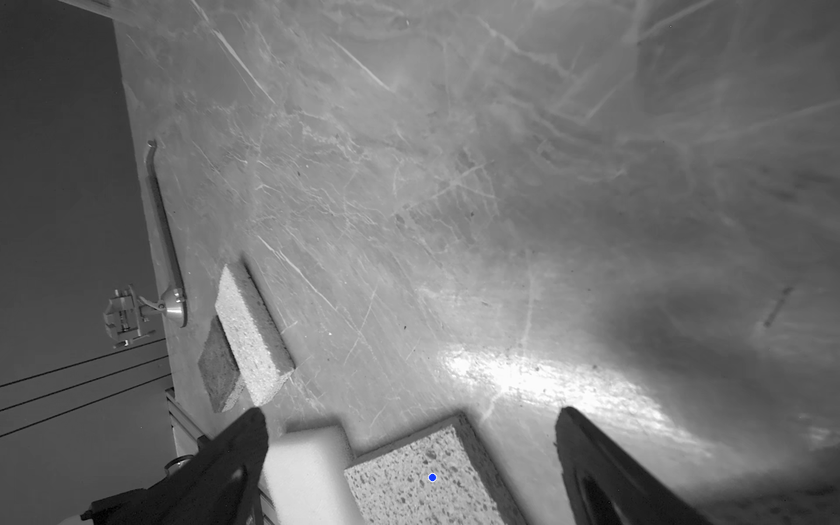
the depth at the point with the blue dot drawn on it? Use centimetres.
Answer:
16.6 cm
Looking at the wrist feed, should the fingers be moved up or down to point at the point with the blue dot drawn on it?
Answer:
down
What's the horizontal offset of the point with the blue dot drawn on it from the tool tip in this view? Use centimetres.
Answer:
right: 1.1 cm
